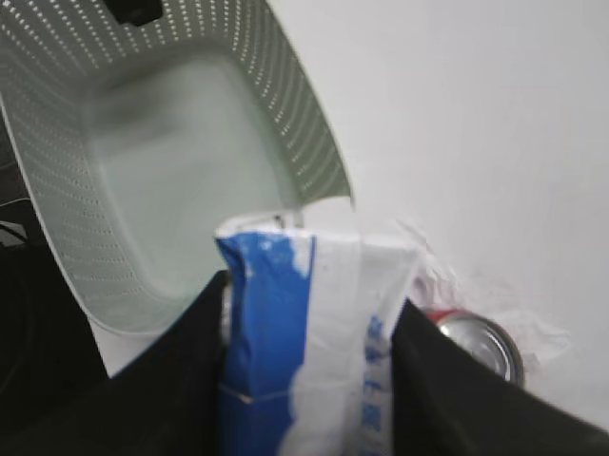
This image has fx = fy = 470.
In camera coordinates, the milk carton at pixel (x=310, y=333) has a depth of 80 millimeters.
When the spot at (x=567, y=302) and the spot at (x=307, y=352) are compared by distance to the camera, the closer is the spot at (x=307, y=352).
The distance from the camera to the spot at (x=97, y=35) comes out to 314 millimeters.
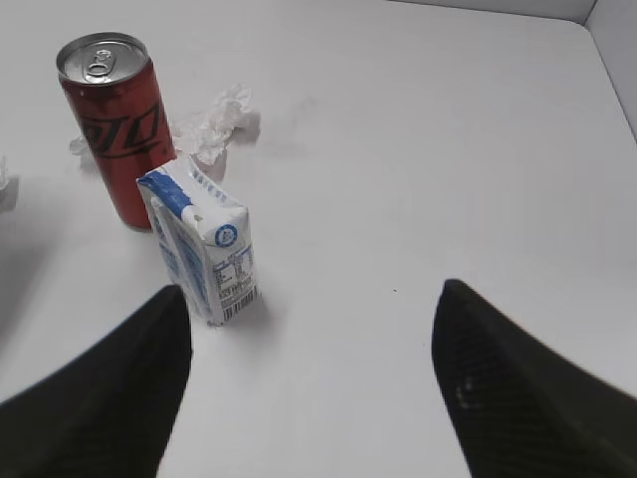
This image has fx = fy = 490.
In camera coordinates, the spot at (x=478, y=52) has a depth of 570 millimeters.
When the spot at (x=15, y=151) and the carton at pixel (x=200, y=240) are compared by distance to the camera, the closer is the carton at pixel (x=200, y=240).
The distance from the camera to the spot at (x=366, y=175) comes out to 440 millimeters.
